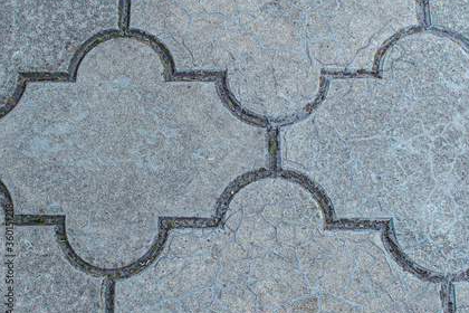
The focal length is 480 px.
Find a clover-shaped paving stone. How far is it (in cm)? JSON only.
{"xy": [276, 271], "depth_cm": 39.6}
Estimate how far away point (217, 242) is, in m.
0.40
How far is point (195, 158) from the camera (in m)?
0.41
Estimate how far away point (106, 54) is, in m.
0.43
